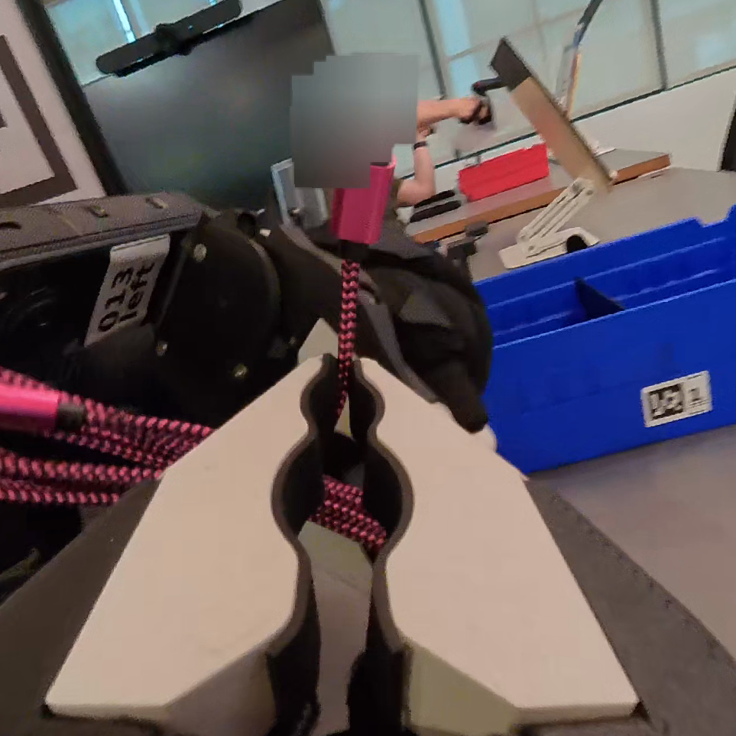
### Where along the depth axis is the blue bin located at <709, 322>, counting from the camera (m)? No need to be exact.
0.39 m.

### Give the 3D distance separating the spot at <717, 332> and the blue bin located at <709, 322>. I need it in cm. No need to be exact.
1 cm.

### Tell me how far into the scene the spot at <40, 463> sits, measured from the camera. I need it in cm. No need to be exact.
14 cm.

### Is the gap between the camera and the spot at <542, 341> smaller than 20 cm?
No.

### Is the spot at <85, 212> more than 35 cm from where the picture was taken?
No.

